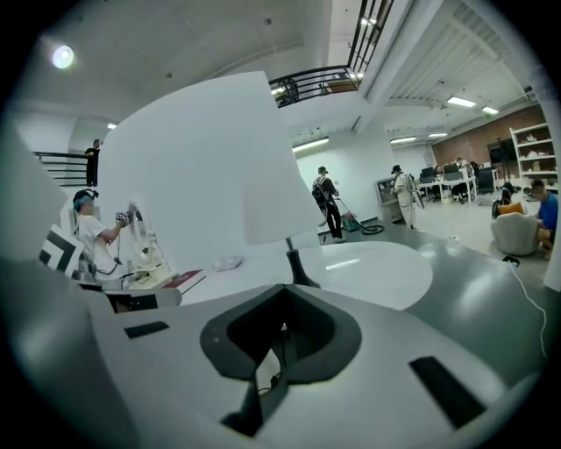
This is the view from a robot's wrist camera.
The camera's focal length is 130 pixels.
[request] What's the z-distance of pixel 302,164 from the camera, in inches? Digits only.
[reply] 132.6
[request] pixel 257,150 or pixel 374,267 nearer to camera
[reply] pixel 374,267
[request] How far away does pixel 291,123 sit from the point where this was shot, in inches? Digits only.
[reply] 85.8
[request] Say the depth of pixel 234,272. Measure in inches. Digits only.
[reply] 27.7
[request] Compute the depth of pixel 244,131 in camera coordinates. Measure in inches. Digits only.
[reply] 29.0
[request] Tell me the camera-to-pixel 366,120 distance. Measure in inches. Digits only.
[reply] 92.8
